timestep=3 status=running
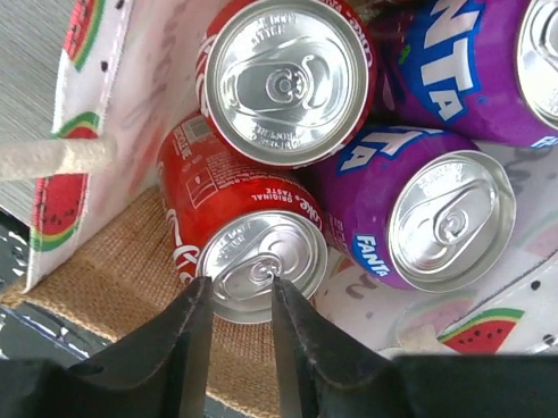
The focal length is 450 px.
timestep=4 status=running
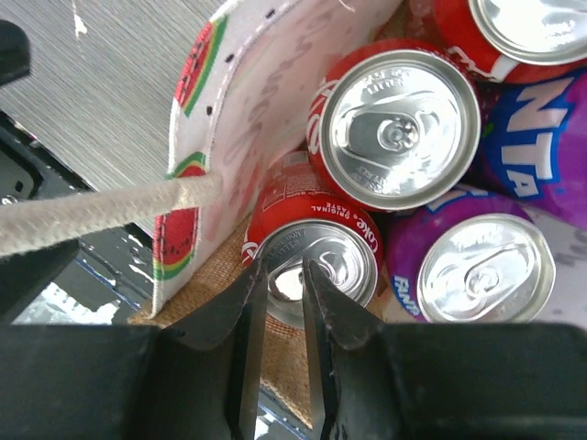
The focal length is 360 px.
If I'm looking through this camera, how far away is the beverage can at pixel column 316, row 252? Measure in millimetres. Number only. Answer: 145
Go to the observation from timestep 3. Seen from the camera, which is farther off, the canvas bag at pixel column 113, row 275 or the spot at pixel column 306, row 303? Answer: canvas bag at pixel column 113, row 275
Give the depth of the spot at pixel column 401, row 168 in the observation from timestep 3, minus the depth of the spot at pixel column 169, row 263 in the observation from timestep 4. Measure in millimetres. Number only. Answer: 31
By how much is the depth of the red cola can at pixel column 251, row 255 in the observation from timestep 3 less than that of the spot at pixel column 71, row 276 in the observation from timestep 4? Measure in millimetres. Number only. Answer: 172
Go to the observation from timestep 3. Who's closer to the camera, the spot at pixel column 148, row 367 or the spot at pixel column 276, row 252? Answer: spot at pixel column 148, row 367
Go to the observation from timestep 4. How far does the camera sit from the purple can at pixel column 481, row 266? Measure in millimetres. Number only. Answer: 136
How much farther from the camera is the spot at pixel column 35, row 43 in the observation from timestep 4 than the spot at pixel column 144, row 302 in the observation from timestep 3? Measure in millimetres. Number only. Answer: 92
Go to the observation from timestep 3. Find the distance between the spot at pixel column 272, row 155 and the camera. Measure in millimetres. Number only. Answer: 159
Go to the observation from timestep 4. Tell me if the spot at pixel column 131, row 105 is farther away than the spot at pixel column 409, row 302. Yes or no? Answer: Yes
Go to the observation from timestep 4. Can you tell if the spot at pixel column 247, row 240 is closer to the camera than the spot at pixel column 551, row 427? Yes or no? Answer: No
